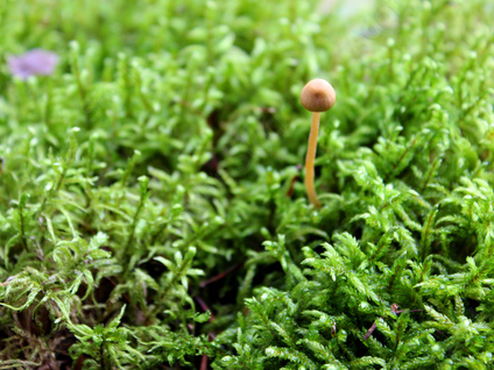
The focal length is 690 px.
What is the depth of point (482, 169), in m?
0.203
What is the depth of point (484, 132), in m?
0.210
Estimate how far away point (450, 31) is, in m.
0.272
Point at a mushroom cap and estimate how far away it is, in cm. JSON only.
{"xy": [318, 95], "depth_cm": 18.4}
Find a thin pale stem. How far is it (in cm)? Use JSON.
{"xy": [312, 161], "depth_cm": 20.0}
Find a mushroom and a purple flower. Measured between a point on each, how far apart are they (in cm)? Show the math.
Mushroom: at (317, 105), depth ≈ 18.5 cm
Purple flower: at (33, 63), depth ≈ 27.2 cm
Gap in the image plane ≈ 10.6 cm
Depth gap = 27.2 - 18.5 = 8.7 cm
Total distance = sqrt(gap in the image plane^2 + depth gap^2) = sqrt(10.6^2 + 8.7^2) = 13.7 cm
